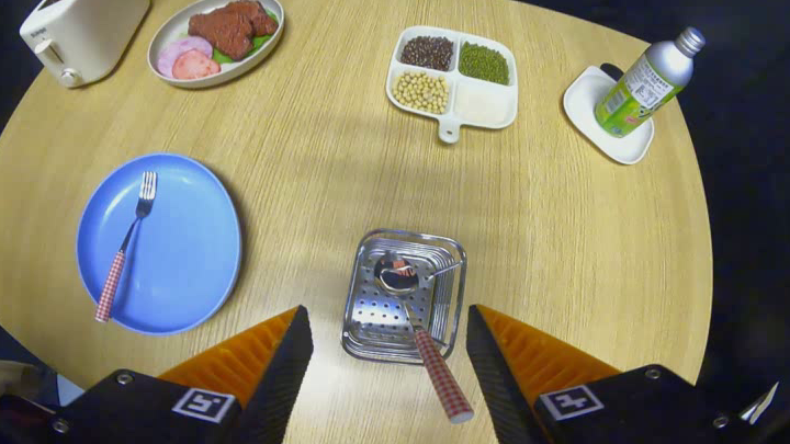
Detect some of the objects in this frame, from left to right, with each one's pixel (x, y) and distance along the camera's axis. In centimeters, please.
- blue plate: [183, 260]; 28.9 cm
- brown fried meat: [229, 33]; 39.8 cm
- brown fried meat: [261, 23]; 41.3 cm
- metal strainer tray: [375, 326]; 25.5 cm
- white divided dish: [472, 102]; 37.5 cm
- white divided dish: [580, 100]; 39.4 cm
- green and white bottle: [665, 68]; 25.9 cm

